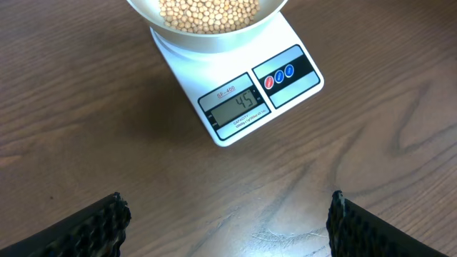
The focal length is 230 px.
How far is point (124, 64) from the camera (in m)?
0.289
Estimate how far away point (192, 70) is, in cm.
26.6
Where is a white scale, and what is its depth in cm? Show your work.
Position in the image: (245, 83)
Endpoints: (184, 91), (291, 27)
Size in the image = sqrt((291 - 184)^2 + (91 - 27)^2) = 125 px
Real size ≈ 15.2 cm
Depth = focal length * real size / size in the image = 230 * 15.2 / 125 = 28.0 cm
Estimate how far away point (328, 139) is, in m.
0.285
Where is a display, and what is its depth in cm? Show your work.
Position in the image: (243, 102)
Endpoints: (215, 118), (253, 96)
Size in the image = sqrt((253 - 215)^2 + (118 - 96)^2) = 44 px
Real size ≈ 5.2 cm
Depth = focal length * real size / size in the image = 230 * 5.2 / 44 = 27.2 cm
